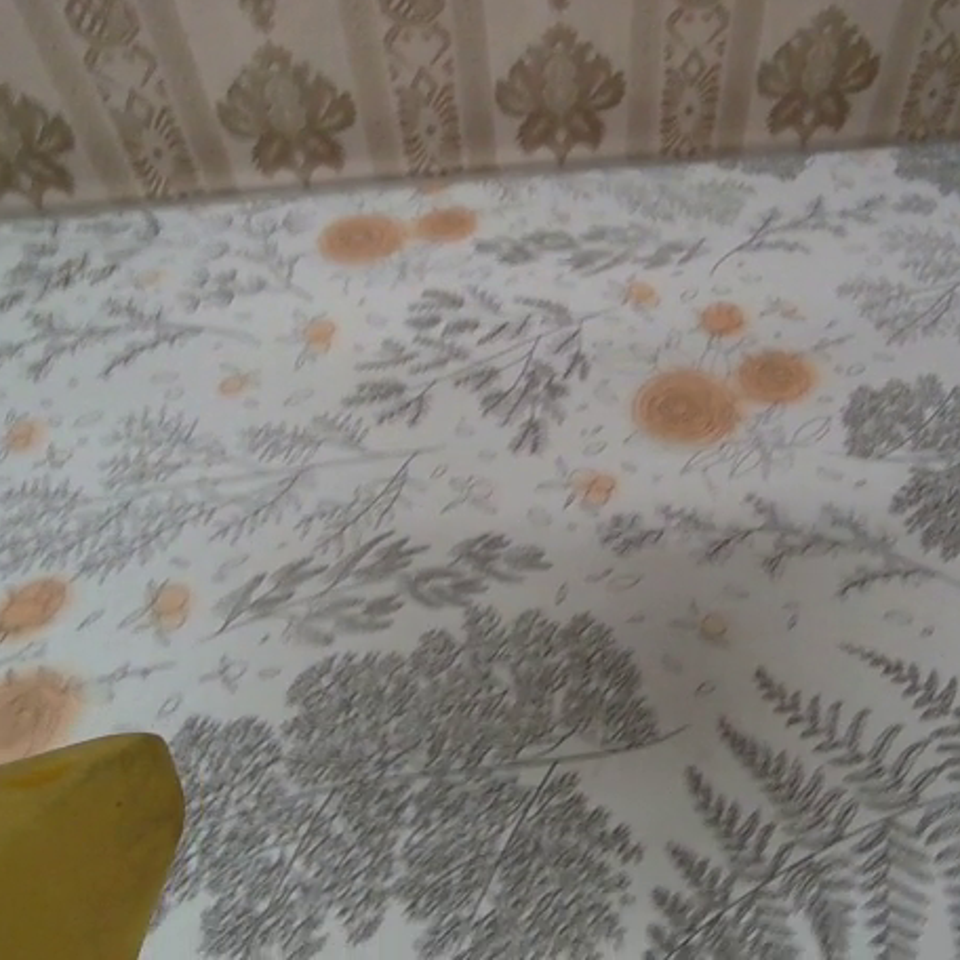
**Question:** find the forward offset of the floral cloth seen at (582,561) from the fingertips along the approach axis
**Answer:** Something like 0.165 meters.

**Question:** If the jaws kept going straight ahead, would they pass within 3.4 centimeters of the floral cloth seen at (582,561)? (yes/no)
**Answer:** no

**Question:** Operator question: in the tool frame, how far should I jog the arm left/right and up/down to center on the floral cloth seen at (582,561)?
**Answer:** It's 0.002 meters to the right and 0.077 meters down in the gripper's frame.

